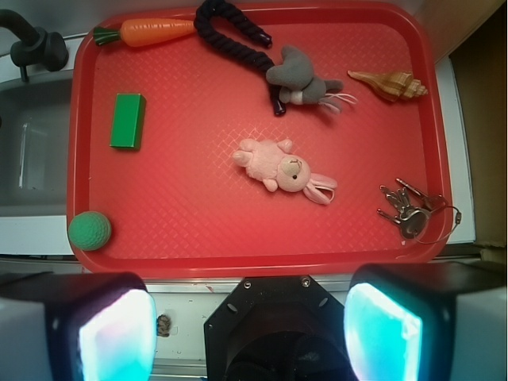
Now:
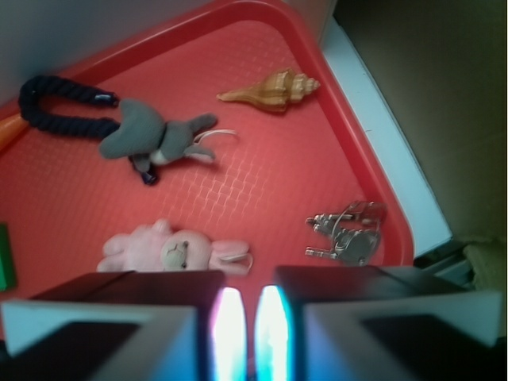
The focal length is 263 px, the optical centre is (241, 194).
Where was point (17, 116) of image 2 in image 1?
[189, 22]
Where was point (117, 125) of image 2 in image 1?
[271, 61]
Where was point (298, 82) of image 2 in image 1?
[414, 85]
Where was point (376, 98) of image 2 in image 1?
[458, 121]
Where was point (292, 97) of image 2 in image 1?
[405, 94]
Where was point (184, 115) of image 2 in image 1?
[318, 75]
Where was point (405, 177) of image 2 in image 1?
[458, 184]
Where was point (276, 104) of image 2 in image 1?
[392, 94]
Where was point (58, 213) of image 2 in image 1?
[194, 110]
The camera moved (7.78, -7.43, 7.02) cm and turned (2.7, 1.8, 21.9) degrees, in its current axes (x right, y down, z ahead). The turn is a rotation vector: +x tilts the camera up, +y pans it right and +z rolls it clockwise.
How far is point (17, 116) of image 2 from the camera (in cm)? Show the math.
Match in image 1: (189, 22)
Lens distortion: too large to triangulate
Estimated depth ≈ 24.4 cm
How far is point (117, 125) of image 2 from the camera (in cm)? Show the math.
Match in image 1: (271, 61)
Lens distortion: small
With the camera's turn undone = (271, 61) rotated by (-2.7, -1.8, -21.9) degrees = (214, 76)
Parallax in x = 214 - 117 = 97 px
Pixels from centre = 214 - 241 = -27 px
Depth = (focal length · move right - pixels from centre · move ahead) / parallax = (263 · 7.78 - (-27) · 7.02) / 97 = (2046.14 - (-189.54)) / 97 = 2235.68 / 97 = 23.0 cm
